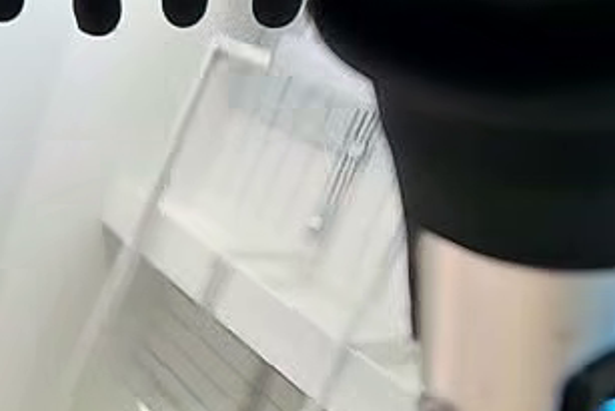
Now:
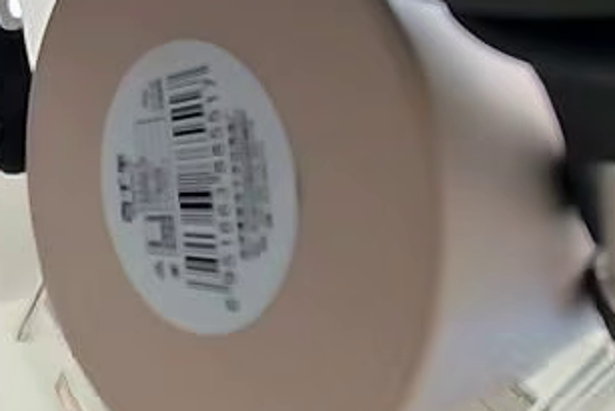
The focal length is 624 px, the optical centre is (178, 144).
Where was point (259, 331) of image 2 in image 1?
out of view
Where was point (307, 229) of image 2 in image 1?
out of view
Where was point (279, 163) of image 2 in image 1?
out of view
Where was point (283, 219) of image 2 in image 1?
out of view
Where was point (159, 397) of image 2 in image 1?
out of view
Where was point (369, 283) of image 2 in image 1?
out of view
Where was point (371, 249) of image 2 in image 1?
out of view
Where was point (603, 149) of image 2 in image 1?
on the gripper
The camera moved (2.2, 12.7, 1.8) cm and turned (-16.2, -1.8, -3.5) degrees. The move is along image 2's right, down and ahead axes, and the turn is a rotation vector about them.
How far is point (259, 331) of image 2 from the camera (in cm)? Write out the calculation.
In image 1: out of view, so can't triangulate
Depth ≈ 8.6 cm
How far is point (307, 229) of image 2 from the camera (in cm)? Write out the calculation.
In image 1: out of view, so can't triangulate
Depth ≈ 7.8 cm
